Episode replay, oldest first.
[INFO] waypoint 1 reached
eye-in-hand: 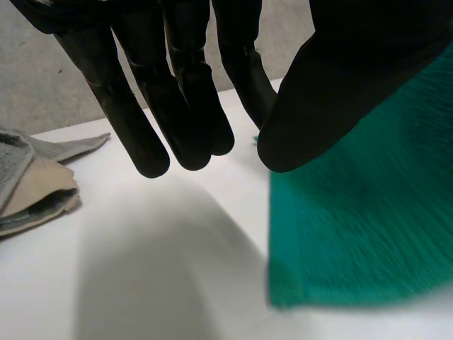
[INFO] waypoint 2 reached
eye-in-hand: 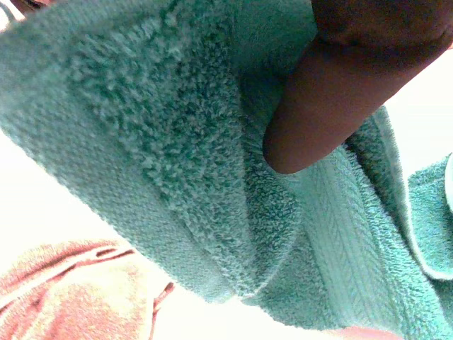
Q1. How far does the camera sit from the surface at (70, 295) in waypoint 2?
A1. Around 30.9 cm.

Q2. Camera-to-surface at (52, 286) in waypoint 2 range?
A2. Around 31.8 cm.

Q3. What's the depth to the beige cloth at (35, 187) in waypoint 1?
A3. Around 22.2 cm.

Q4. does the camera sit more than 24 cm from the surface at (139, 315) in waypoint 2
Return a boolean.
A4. True

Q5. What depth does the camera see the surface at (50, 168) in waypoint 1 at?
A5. Around 24.3 cm.

